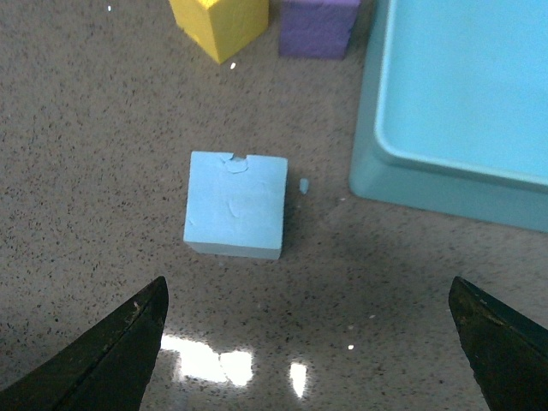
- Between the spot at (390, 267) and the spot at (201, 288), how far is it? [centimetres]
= 13.9
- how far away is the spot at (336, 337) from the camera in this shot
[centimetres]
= 24.0
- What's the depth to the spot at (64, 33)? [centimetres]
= 30.0
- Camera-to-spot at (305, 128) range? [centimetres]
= 27.9
